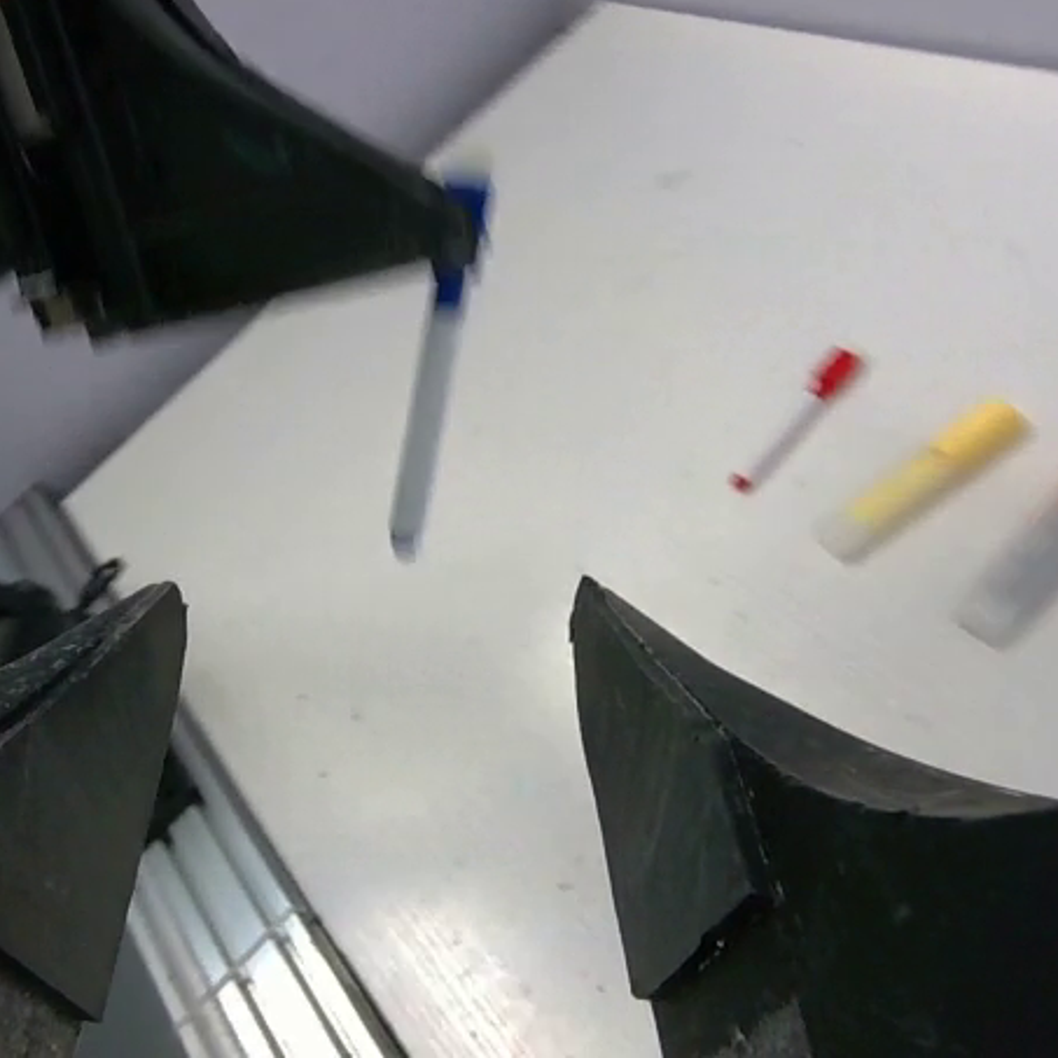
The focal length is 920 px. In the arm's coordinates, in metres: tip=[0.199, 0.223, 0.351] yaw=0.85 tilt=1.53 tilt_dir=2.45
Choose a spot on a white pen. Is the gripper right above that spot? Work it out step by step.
White pen: at (472, 192)
Going straight down, the gripper lands at: (753, 966)
Offset right in the picture ≈ 0.017 m (as if seen from straight overhead; perspective puts the point's pixel left of the landing spot)
Offset up in the picture ≈ 0.114 m
Picture right, in the arm's axes = (cos(yaw), sin(yaw)) = (cos(0.85), sin(0.85)) = (0.660, 0.751)
Picture up, in the arm's axes = (-sin(yaw), cos(yaw)) = (-0.751, 0.660)
Move = offset right · picture right + offset up · picture up = 0.017 · (0.660, 0.751) + 0.114 · (-0.751, 0.660) = (-0.074, 0.088) m
New position = tip + move = (0.199, 0.223) + (-0.074, 0.088) = (0.125, 0.311) m
Distance to move = √((-0.074)² + 0.088²) = 0.115 m
Lined up (within 0.02 m)? 0.115 ≥ 0.02, so no
